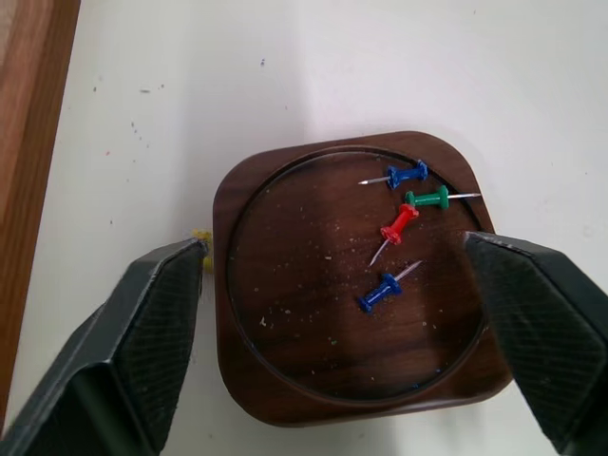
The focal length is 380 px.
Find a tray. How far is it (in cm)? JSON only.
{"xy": [286, 381], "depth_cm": 11.5}
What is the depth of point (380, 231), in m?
0.137
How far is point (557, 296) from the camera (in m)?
0.066
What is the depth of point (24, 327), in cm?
13.0
